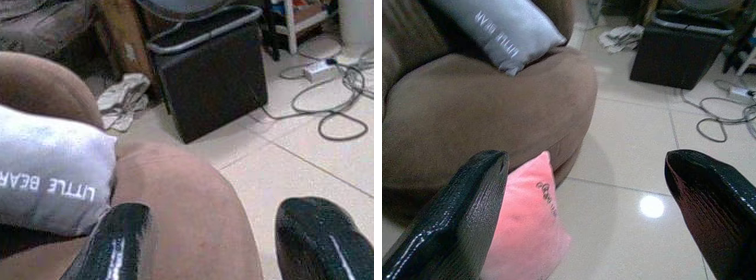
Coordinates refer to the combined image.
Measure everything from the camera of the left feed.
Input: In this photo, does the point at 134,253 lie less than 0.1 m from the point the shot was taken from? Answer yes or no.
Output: yes
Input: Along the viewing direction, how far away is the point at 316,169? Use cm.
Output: The point at 316,169 appears at a camera distance of 131.2 cm.
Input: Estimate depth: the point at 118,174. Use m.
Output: Measured from the camera, the point at 118,174 is 0.838 m away.
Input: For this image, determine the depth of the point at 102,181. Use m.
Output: Measured from the camera, the point at 102,181 is 0.709 m away.
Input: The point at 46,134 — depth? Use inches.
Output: Along the camera's viewing axis, the point at 46,134 is 28.1 in out.
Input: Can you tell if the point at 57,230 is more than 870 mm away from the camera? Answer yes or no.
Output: no
